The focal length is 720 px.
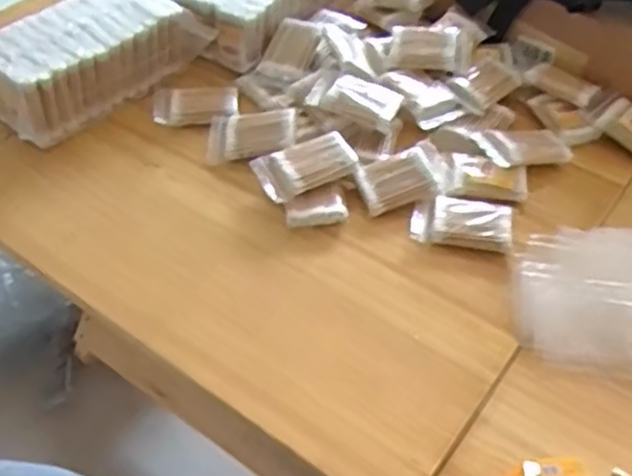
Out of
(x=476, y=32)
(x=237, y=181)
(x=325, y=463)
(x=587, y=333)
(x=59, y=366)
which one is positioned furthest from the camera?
(x=59, y=366)

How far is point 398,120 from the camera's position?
749 mm

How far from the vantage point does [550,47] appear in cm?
82.8

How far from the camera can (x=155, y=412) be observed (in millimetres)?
1094

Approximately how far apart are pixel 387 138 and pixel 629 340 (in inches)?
12.17

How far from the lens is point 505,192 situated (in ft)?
2.290

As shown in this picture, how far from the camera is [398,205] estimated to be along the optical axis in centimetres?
69.3

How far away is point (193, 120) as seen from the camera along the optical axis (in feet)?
2.537

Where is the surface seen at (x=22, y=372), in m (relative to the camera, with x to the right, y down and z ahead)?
(-0.468, 0.214, 1.149)

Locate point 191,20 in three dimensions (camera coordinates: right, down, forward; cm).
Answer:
(-14.1, -24.6, 81.5)

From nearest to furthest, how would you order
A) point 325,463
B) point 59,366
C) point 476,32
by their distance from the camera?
point 325,463 < point 476,32 < point 59,366

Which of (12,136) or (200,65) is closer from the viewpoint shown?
(12,136)

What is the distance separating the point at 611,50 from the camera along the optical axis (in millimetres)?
778

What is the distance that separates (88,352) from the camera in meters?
1.153

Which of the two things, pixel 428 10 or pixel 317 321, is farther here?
pixel 428 10

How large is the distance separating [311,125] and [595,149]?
302mm

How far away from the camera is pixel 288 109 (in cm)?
76.8

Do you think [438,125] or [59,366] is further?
[59,366]

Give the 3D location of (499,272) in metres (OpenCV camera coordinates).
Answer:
(0.166, 0.031, 0.645)

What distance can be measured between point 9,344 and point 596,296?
3.018ft

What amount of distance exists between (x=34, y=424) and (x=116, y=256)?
57.6 centimetres

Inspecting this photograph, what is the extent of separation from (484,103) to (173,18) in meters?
0.356

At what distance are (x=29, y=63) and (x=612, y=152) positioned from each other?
0.614 m
